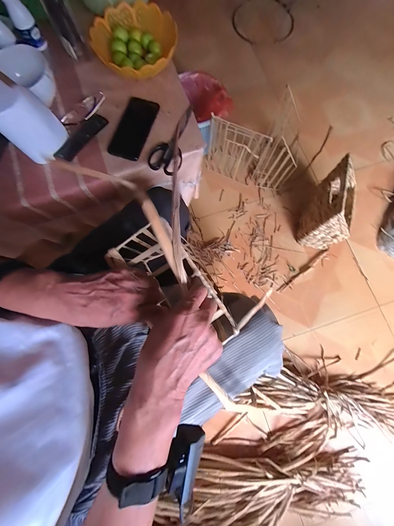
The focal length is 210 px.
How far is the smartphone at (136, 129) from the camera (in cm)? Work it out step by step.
Opposite edges: (146, 99), (120, 158)
Actual size across the line of sight ≈ 15.3 cm
Size in the image = √((146 − 120)² + (158 − 99)²) = 64 px
Distance from the camera = focal length × actual size ÷ size in the image = 210 × 15.3 ÷ 64 = 50.2 cm
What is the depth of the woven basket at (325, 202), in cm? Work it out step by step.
Opposite edges: (345, 155), (330, 247)
Actual size across the line of sight ≈ 34.3 cm
Size in the image = √((345 − 330)² + (247 − 155)²) = 93 px
Distance from the camera = focal length × actual size ÷ size in the image = 210 × 34.3 ÷ 93 = 77.5 cm
